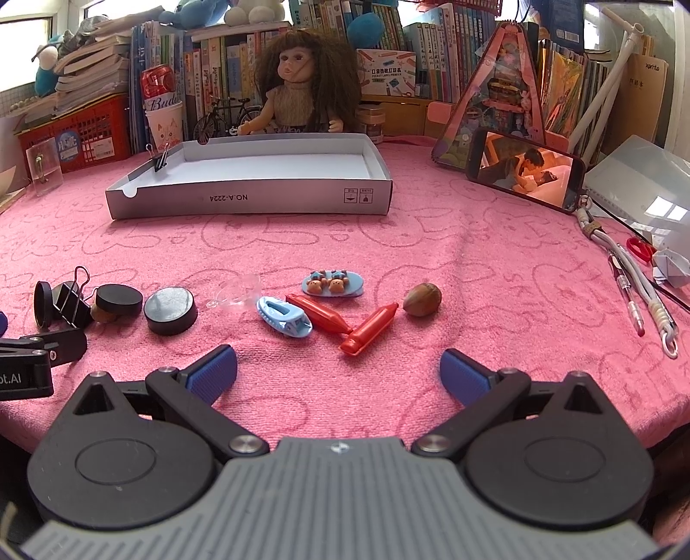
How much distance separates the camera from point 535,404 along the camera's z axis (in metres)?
0.077

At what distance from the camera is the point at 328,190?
11.27 inches

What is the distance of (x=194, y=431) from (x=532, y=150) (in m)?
0.463

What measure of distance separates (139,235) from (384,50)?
0.545 meters

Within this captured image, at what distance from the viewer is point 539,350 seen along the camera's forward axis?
0.539 feet

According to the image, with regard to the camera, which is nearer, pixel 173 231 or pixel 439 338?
pixel 439 338

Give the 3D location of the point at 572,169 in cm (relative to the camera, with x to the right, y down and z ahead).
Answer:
(31.0, -14.1, 33.1)

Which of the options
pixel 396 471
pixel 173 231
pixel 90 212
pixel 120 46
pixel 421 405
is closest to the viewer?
pixel 396 471

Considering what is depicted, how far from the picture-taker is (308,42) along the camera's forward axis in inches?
16.50

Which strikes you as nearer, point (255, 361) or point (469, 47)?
point (255, 361)

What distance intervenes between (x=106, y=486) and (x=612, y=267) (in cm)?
38.1

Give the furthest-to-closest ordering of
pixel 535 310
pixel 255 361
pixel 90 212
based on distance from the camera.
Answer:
1. pixel 90 212
2. pixel 535 310
3. pixel 255 361

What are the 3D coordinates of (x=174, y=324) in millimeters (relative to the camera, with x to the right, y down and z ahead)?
(-96, 29, 166)

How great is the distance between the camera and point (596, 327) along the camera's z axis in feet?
0.582

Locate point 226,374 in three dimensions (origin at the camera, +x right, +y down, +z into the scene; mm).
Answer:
(-50, 43, 128)

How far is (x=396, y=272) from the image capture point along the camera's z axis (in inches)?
8.96

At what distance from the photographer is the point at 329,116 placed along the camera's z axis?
0.494 metres

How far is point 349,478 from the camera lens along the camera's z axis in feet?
0.154

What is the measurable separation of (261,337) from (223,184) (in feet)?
0.556

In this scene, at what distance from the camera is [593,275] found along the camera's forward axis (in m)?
0.229

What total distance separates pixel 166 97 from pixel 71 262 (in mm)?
410

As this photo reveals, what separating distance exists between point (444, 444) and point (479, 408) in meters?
0.017

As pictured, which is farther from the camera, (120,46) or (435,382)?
(120,46)
